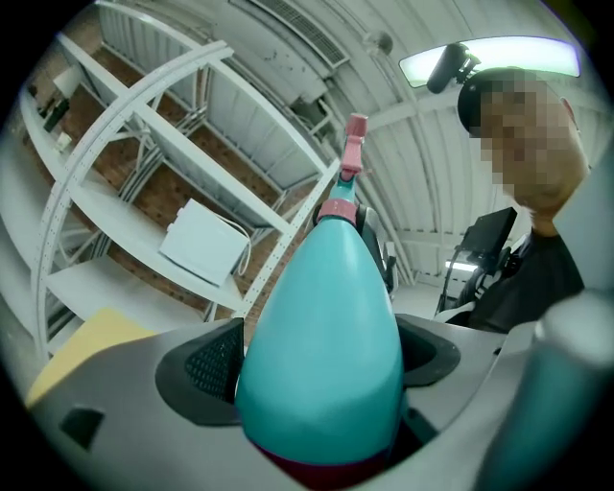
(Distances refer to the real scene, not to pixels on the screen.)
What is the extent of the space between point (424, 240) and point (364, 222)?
8.719 feet

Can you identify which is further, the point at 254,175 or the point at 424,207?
the point at 424,207

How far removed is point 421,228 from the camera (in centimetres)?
213.2

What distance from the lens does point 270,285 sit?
1.402m

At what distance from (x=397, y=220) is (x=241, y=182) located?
2.399 metres

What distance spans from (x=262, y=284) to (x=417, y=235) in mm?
2574

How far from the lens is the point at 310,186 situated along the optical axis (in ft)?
5.170

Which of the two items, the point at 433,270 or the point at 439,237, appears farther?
the point at 433,270

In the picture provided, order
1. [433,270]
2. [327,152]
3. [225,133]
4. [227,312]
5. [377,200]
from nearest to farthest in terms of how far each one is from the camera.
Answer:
[225,133] < [227,312] < [327,152] < [377,200] < [433,270]

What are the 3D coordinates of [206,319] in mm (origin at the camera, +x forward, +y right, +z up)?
(901, -814, -577)

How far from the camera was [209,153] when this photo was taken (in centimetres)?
92.3

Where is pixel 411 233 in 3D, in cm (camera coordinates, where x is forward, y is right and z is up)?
(228.8, 173.5, 20.3)

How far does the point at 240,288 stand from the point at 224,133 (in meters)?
1.329

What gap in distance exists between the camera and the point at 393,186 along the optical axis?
178.6 centimetres

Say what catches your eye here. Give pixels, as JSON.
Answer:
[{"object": "spray bottle", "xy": [321, 326]}]

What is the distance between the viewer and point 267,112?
0.564m

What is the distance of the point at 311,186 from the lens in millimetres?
1585

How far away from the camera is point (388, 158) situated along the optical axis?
58.25 inches
